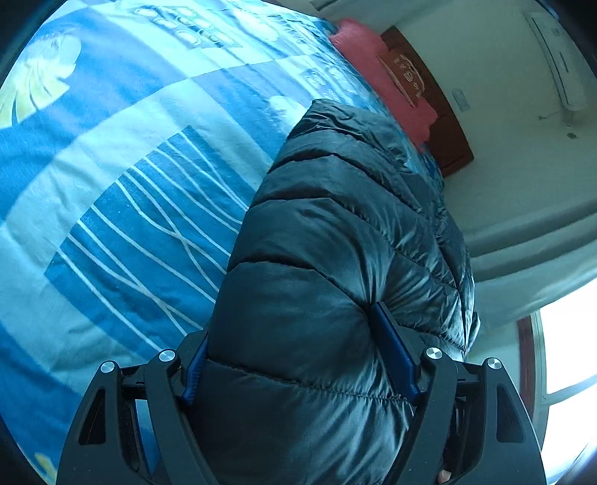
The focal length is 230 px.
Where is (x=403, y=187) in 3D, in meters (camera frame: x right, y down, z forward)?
(0.078, -0.047, 0.155)

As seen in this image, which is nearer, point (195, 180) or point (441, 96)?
point (195, 180)

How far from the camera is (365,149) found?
158mm

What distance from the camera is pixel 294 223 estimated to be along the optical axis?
10.9cm

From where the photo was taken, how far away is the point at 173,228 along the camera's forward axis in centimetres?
11.8

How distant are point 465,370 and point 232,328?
0.094m

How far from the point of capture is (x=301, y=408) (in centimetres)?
6.9

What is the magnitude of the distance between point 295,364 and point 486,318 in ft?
3.035

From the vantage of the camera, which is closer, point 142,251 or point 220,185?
point 142,251

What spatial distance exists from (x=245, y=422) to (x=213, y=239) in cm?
10.6

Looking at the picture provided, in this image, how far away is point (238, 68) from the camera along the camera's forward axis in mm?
202

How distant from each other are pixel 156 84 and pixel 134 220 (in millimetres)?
121

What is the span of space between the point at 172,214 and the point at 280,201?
6.5 cm

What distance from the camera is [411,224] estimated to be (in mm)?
142

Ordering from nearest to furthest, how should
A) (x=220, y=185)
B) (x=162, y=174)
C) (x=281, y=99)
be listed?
(x=162, y=174) < (x=220, y=185) < (x=281, y=99)

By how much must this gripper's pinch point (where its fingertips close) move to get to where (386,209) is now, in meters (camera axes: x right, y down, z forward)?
(0.055, -0.060, 0.005)

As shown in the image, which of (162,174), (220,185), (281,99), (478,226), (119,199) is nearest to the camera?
(119,199)

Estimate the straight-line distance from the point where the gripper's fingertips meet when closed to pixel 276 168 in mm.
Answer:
93

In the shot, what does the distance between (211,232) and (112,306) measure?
7.6 centimetres

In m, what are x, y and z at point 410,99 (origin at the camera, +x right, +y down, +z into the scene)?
(0.589, -0.802, 0.922)

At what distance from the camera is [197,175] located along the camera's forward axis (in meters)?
0.137

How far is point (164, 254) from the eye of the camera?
110mm

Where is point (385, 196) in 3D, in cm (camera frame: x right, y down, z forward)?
(5.7, -3.5, 14.1)

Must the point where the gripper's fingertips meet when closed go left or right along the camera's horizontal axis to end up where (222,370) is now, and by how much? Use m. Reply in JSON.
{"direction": "left", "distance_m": 0.029}

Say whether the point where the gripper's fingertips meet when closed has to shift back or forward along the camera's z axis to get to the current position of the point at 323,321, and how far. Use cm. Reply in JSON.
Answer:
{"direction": "back", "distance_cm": 4.0}

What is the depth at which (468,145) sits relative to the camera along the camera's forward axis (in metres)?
1.244

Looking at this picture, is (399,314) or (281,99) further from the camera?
(281,99)
